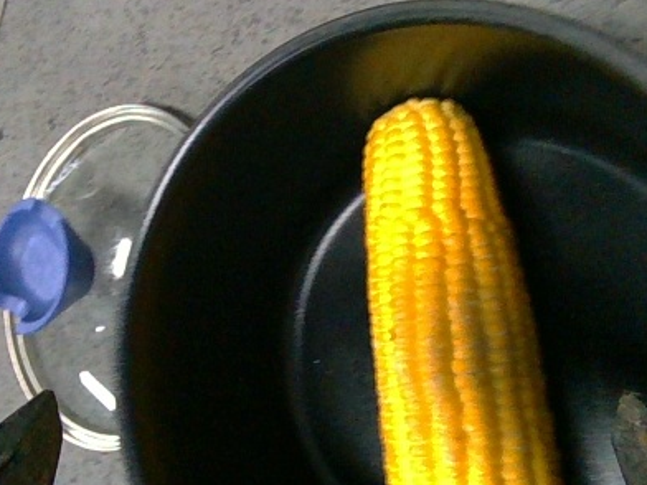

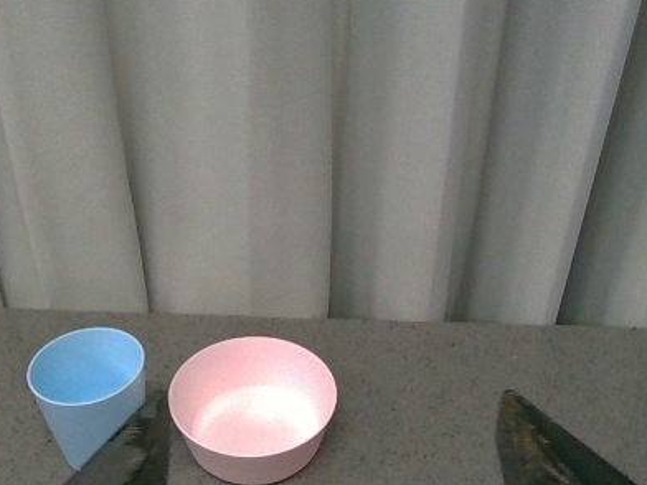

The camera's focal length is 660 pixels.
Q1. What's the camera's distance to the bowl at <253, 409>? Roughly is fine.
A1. 20 inches

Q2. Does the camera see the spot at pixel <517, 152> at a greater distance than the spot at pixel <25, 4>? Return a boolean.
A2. True

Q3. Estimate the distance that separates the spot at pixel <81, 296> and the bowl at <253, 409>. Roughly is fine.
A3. 9 inches

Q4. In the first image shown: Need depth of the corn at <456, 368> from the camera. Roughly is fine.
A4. 7 inches

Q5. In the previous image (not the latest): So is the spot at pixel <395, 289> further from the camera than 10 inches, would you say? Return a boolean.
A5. False

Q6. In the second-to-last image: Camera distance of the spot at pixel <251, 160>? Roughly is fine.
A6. 8 inches

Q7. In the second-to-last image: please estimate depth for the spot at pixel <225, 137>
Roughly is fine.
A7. 8 inches

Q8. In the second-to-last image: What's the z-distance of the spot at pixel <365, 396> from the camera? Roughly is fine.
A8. 9 inches

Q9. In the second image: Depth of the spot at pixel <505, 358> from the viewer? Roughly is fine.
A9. 23 inches

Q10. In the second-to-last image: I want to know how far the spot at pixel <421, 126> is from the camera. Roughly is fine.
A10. 8 inches

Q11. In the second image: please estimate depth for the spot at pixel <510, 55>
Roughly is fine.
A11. 21 inches

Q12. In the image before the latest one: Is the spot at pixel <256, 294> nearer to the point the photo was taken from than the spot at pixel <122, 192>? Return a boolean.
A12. True

